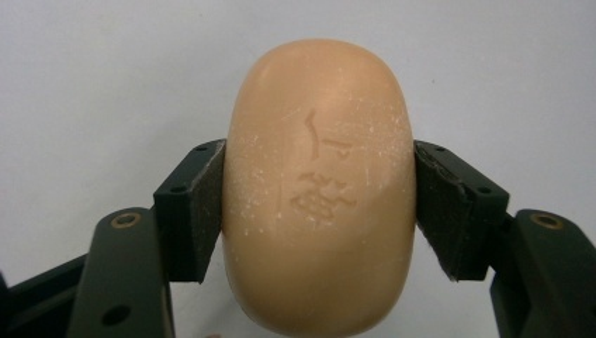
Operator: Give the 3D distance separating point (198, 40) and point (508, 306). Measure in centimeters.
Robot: 18.4 cm.
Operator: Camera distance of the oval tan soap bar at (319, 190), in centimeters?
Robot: 7.6 cm.
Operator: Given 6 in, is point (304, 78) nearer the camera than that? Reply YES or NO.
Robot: YES.
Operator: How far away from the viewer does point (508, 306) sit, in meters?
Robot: 0.066 m.
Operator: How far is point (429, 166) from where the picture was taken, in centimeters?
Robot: 8.6 cm.
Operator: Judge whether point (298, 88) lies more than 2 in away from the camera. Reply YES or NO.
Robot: YES.
